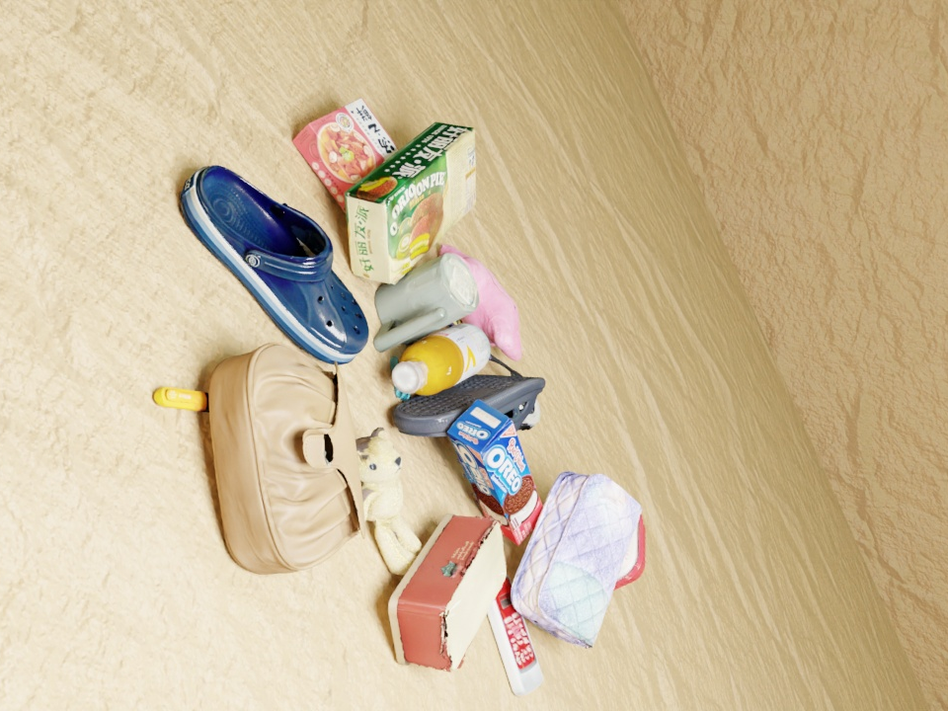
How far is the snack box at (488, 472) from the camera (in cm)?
105.7
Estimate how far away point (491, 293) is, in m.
1.221
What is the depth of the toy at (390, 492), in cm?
93.8
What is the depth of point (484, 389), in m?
1.077
